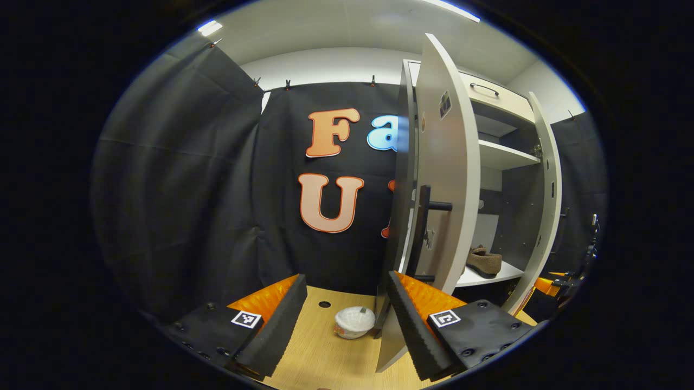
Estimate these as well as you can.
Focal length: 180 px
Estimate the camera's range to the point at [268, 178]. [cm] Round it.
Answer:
Approx. 84cm.
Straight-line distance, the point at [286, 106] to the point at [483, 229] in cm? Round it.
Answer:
Approx. 127cm.
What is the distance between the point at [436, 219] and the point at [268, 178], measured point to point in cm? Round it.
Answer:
Approx. 83cm.
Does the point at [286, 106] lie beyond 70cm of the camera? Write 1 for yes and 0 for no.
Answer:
1
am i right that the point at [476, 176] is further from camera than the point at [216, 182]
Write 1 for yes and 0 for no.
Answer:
0
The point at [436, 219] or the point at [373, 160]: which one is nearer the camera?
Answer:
The point at [436, 219].
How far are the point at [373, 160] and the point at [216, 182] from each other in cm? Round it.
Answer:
Approx. 74cm.
